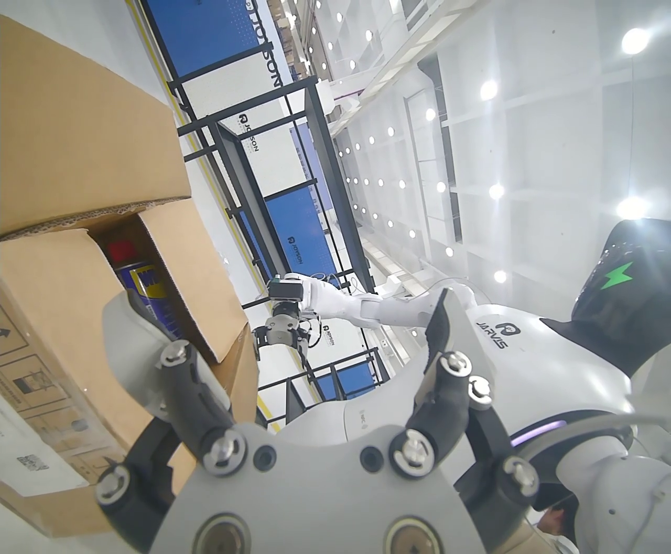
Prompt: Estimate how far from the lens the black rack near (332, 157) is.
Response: 0.85 metres

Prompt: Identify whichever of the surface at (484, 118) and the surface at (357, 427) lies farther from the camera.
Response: The surface at (484, 118)

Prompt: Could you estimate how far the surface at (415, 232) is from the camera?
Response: 5.92 metres

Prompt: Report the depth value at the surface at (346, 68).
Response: 5.15 metres

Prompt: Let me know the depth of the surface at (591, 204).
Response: 3.21 metres

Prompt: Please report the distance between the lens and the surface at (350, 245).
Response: 1.06 metres

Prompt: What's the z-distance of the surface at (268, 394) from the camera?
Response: 2.40 metres

